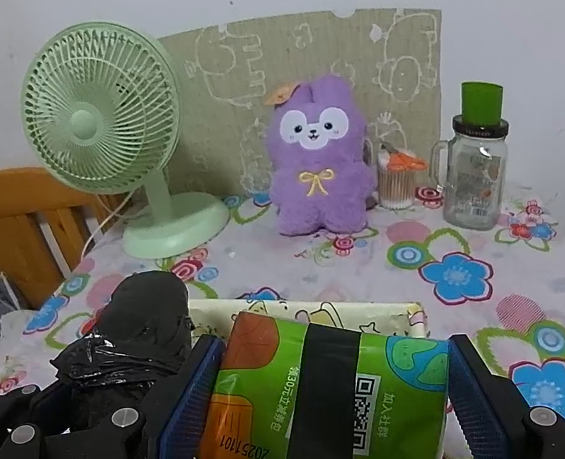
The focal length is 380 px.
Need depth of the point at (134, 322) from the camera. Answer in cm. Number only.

14.9

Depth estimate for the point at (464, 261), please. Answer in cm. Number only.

39.7

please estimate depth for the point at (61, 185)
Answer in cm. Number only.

66.2

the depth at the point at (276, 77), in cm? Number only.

53.8

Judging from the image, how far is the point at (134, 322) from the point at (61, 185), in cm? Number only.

65.3

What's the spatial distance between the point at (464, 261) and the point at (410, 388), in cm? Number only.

35.0

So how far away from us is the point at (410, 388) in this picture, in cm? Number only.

9.3

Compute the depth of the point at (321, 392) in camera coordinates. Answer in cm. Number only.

10.0

